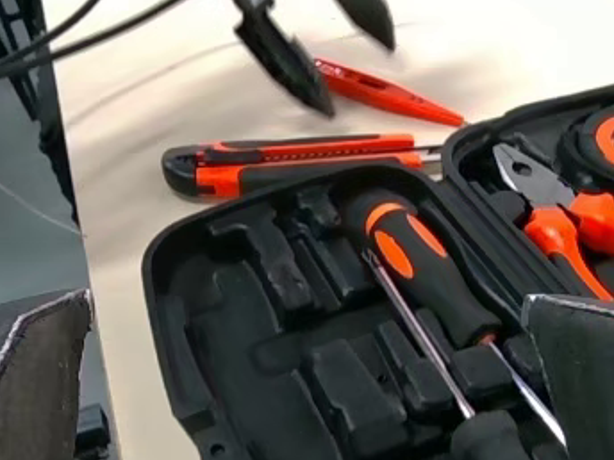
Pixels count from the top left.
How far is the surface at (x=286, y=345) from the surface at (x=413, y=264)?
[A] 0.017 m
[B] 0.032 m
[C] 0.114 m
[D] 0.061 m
D
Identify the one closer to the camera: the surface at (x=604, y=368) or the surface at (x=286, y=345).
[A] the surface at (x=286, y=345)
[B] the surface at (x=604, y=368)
B
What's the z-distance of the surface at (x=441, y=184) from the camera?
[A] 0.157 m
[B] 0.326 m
B
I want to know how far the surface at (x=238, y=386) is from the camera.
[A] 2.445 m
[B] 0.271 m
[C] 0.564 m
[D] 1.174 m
B
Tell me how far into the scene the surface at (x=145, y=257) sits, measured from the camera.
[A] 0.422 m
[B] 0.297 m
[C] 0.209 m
B
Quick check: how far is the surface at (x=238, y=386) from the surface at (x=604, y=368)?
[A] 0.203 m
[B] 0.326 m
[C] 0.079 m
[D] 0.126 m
A
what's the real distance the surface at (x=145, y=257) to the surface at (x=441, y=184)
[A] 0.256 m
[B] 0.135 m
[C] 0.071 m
B
